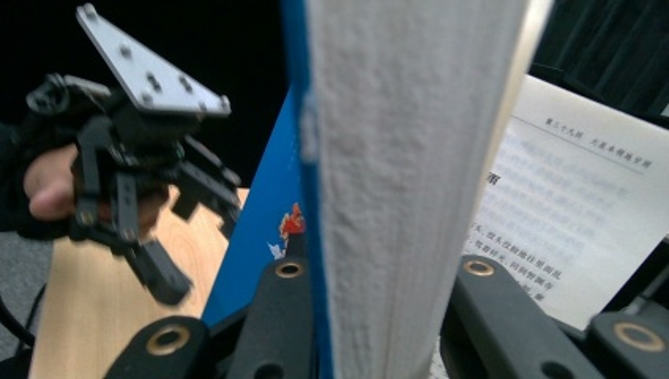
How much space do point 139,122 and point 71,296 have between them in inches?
8.88

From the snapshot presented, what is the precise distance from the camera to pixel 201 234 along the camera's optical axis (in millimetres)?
469

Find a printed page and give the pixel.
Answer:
(568, 213)

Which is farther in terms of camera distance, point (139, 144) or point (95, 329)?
point (95, 329)

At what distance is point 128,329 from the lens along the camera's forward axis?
31.1 centimetres

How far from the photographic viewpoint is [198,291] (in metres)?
0.378

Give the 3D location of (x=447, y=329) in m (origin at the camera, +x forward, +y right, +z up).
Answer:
(0.071, 0.024, -0.029)

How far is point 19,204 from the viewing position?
247 millimetres

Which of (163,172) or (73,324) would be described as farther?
(73,324)

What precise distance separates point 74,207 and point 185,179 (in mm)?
70

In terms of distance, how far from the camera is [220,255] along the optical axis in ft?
1.461

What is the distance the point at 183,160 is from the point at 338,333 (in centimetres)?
23.7

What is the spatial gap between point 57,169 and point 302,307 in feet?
0.820

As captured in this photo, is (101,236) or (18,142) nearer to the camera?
(101,236)

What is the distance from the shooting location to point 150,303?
34.3cm

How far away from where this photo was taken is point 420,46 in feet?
0.127

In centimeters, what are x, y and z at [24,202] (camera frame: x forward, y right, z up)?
(24.7, -22.4, -1.0)

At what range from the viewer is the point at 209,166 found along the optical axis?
0.908 feet
